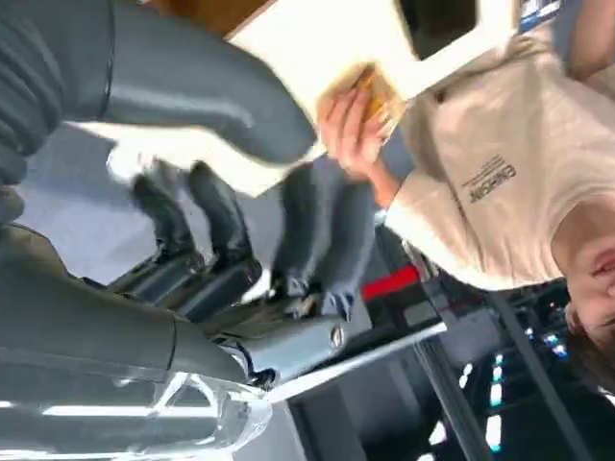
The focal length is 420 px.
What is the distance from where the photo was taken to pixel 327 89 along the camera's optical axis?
49.1 centimetres

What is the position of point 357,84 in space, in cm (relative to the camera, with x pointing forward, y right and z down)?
(49.0, 5.9, -17.1)

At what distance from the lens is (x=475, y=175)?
770 mm

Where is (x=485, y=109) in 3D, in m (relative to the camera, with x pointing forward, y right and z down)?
(0.790, 0.339, -0.230)

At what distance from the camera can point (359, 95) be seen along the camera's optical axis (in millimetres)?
480

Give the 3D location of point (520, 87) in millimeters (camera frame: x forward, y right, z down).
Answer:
(769, 396, -265)

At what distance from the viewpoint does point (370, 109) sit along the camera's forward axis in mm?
480

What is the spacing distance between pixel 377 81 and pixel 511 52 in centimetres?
47.1

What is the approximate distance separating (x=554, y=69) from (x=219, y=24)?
0.782 meters

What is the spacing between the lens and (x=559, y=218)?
26.39 inches

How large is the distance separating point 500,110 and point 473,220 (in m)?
0.215

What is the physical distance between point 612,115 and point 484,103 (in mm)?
207

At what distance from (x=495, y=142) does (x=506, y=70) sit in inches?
5.58

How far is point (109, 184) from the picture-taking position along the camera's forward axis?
1862 millimetres

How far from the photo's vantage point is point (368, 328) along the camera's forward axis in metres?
1.011

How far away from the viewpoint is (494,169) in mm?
754

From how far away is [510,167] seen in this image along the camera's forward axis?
74.2 centimetres
